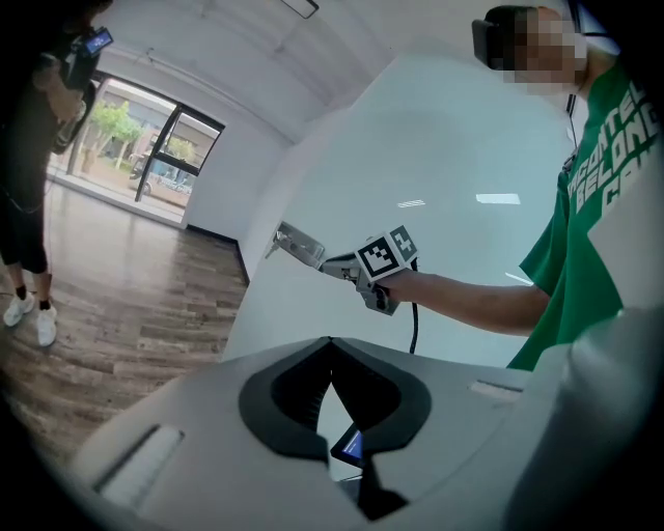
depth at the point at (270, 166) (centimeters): 218.4
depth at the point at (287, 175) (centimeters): 186.5
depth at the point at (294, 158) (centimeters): 194.0
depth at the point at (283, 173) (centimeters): 199.6
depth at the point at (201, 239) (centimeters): 201.6
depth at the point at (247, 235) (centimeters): 224.8
